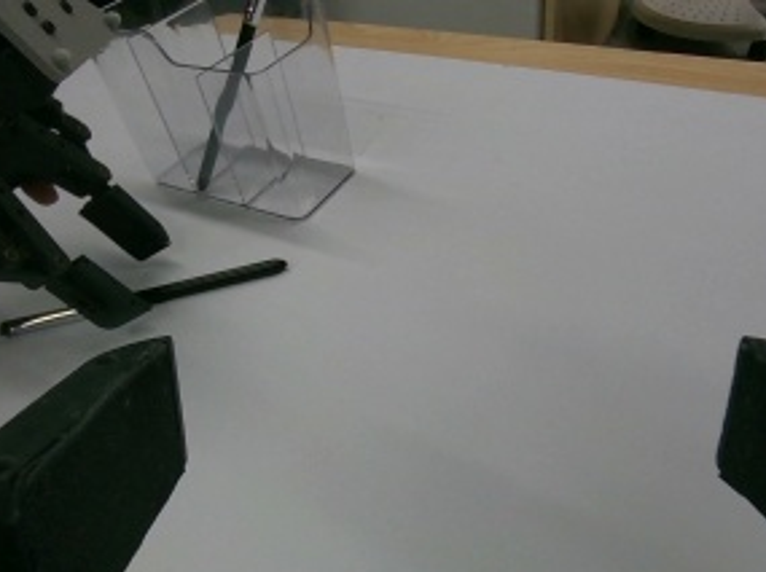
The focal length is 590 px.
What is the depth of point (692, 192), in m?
0.301
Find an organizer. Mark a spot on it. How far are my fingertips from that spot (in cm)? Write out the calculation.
Where the fingertips would meet: at (442, 355), depth: about 11.2 cm
Organizer: at (232, 114), depth: about 29.2 cm
Forward = object depth - fingertip depth = 29.2 - 11.2 = 18.0 cm
Right of the fingertips: about -9.1 cm
Down from the fingertips: about -11.0 cm
Total distance = sqrt(forward^2 + right^2 + down^2) = sqrt(18.0^2 + (-9.1)^2 + (-11.0)^2) = 23.0 cm
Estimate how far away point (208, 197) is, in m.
0.360
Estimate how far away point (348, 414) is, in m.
0.234
